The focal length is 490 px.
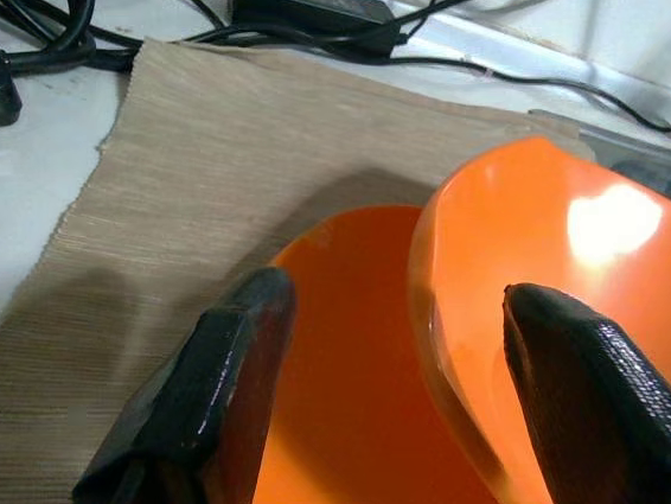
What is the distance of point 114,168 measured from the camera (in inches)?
8.37

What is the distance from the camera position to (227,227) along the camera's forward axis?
0.680 feet

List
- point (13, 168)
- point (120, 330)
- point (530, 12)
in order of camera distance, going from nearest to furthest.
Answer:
1. point (120, 330)
2. point (13, 168)
3. point (530, 12)

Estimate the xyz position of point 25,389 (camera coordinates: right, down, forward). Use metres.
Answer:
(-0.088, 0.039, 0.139)

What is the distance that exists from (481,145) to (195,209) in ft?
0.704

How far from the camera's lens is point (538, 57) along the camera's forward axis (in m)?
0.464

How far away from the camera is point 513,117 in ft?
1.247

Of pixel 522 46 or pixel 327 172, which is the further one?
pixel 522 46

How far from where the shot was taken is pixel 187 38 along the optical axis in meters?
0.303

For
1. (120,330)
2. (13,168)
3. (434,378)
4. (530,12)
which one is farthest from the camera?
(530,12)

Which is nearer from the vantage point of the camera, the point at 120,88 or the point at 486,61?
the point at 120,88

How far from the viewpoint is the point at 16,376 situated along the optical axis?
14.1cm

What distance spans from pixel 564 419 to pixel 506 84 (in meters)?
0.440

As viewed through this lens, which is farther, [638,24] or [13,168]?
[638,24]

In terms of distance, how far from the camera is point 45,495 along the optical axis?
12.2 centimetres

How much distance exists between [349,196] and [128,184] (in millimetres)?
104

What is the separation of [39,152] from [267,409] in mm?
187

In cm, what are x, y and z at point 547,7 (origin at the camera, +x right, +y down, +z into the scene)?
(19.8, -22.8, 44.0)

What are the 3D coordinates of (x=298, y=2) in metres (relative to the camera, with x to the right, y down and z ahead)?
(-0.027, -0.183, 0.355)

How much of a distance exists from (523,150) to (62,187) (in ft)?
0.611

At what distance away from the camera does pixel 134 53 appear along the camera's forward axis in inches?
10.62

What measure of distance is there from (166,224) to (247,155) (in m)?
0.065

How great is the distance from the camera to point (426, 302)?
0.382 feet
